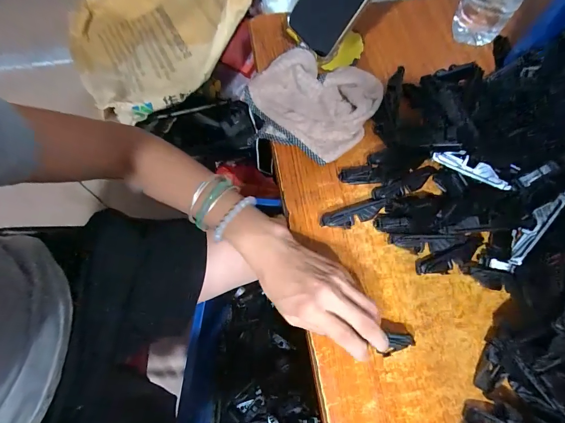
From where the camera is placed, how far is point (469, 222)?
0.331 m

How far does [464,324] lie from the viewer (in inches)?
12.47

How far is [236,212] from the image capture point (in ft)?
1.031

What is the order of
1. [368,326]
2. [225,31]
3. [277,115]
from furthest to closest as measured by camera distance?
[225,31], [277,115], [368,326]

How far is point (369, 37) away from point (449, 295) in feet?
1.200

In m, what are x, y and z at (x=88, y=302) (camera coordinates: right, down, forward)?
(-0.274, 0.128, 0.447)

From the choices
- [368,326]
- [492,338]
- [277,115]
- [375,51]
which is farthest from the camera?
[375,51]

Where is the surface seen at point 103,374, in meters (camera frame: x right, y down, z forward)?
(-0.255, 0.232, 0.450)

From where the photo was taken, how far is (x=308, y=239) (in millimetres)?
349

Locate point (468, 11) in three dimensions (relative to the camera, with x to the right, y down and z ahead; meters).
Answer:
(0.260, -0.280, 0.443)

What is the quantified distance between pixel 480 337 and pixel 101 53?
3.435ft

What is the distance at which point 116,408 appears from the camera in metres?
0.440

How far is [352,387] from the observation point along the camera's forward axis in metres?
0.295

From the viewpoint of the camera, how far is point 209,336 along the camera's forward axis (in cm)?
79.0

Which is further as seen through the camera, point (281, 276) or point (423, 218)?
point (423, 218)

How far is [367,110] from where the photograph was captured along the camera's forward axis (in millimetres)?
371

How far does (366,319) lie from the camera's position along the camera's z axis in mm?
266

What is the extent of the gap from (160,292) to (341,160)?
0.328 m

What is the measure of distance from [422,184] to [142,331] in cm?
44.2

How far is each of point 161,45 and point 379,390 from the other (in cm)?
84.2

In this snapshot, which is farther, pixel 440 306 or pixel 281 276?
pixel 440 306

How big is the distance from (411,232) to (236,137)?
0.532m

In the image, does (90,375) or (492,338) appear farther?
(90,375)
